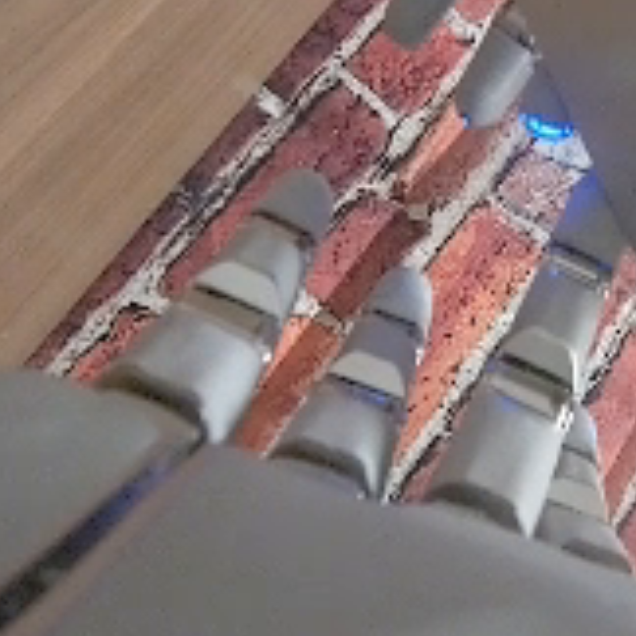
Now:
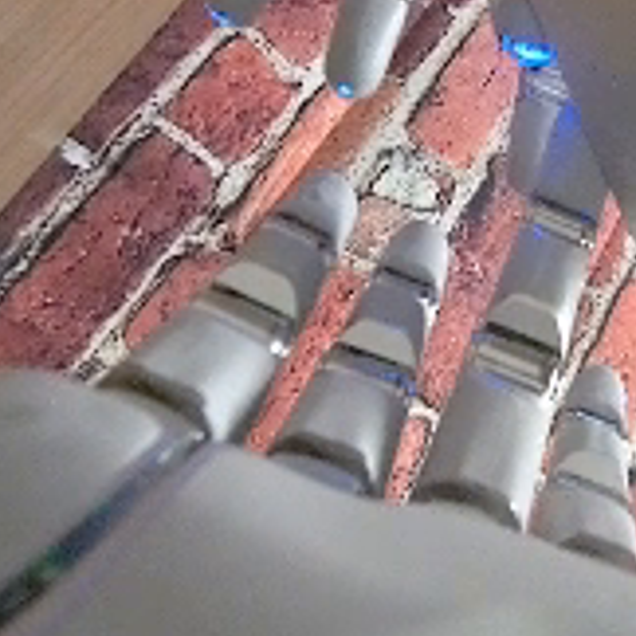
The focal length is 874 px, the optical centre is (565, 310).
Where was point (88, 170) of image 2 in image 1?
[278, 119]
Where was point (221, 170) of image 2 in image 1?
[395, 123]
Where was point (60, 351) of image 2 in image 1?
hidden
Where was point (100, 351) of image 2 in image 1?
hidden
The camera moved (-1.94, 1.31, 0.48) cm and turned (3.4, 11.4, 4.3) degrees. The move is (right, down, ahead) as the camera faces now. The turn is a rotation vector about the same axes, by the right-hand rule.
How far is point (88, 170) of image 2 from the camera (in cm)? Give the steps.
Match in image 1: (278, 119)
Lens distortion: small, but non-square pixels can throw off triangulation
Estimated depth ≈ 54.1 cm
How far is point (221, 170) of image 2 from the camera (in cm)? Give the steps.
Match in image 1: (395, 123)
Lens distortion: small, but non-square pixels can throw off triangulation
Estimated depth ≈ 57.8 cm
